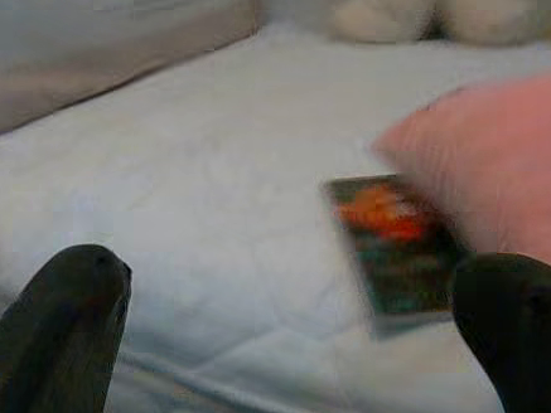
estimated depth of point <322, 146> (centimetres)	63.2
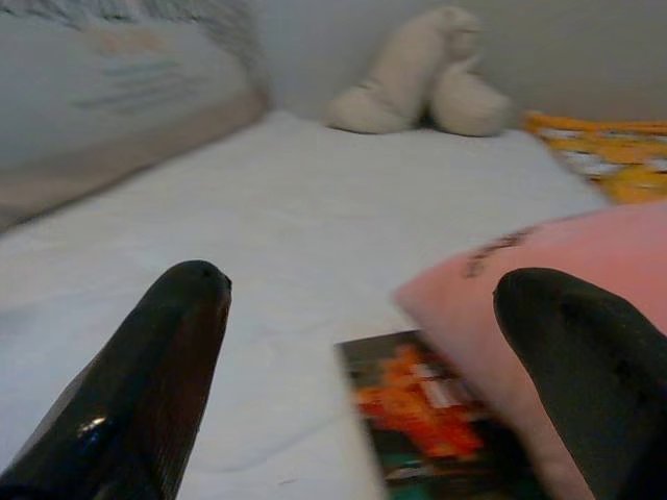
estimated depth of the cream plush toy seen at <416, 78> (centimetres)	104.1
